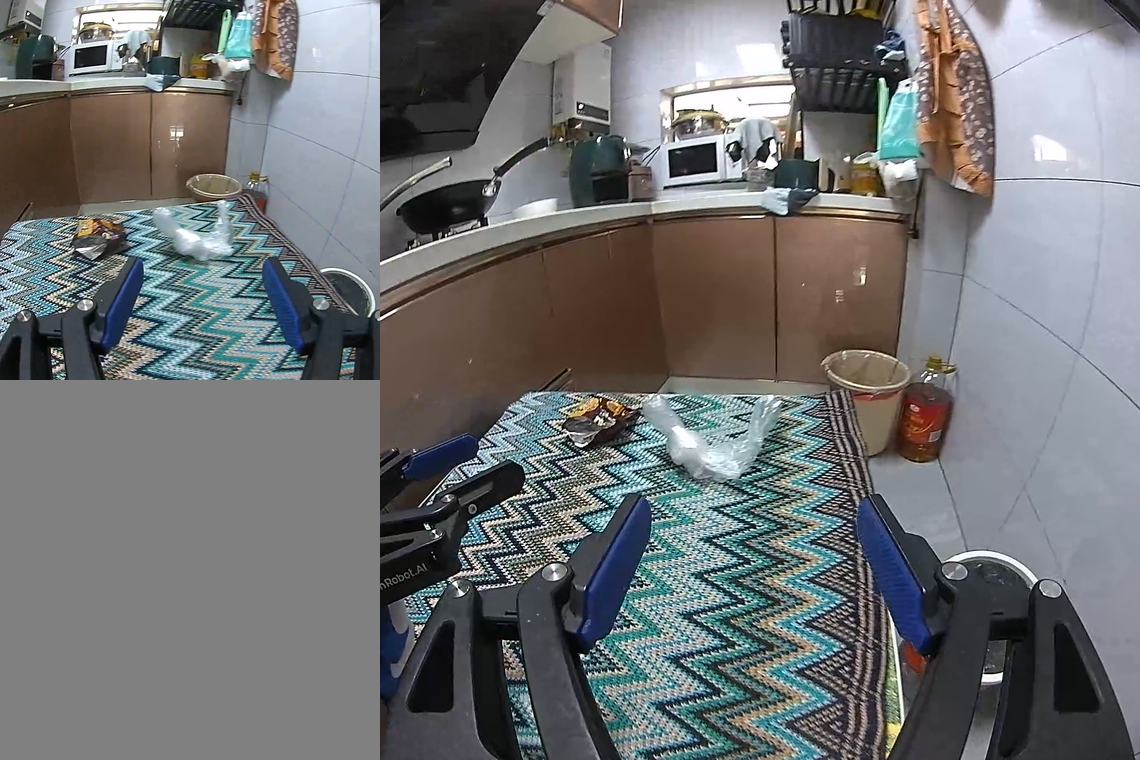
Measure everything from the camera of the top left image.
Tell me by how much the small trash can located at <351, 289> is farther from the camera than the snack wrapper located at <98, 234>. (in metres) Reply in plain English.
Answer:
The small trash can located at <351, 289> is farther by 0.208 meters.
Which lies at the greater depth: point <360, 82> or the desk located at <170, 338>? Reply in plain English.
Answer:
Point <360, 82> is deeper.
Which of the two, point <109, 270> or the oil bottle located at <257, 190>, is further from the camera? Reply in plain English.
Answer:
The oil bottle located at <257, 190> is further.
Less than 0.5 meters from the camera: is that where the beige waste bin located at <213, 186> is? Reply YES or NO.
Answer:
NO.
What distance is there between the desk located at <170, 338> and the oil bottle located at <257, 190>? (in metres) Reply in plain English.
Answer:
Somewhere around 1.053 meters.
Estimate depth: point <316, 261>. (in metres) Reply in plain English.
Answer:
Maybe 0.815 meters.
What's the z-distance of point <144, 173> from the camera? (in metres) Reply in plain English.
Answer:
That's 1.299 meters.
